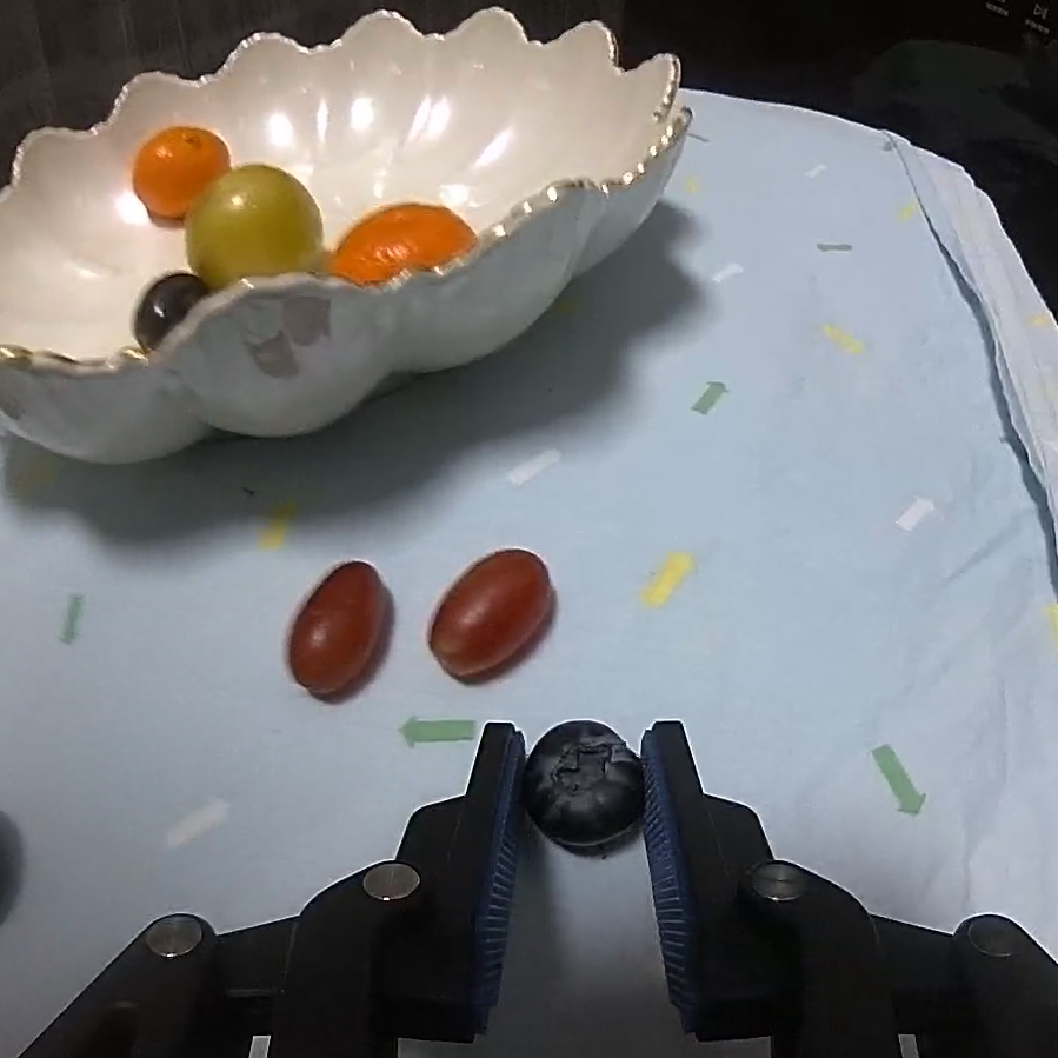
If you slide a card upward over the picture from the bottom, which of the dark fruit @ 580,786 or the green fruit @ 253,224 disappears sooner?
the dark fruit
From the camera's view, to catch the dark fruit @ 580,786 before it topples sideways into the green fruit @ 253,224, put the support on its left or right side?
left
Shifting my gaze from the green fruit @ 253,224 to the dark fruit @ 580,786 in this shot, do my eyes move left or right?
right
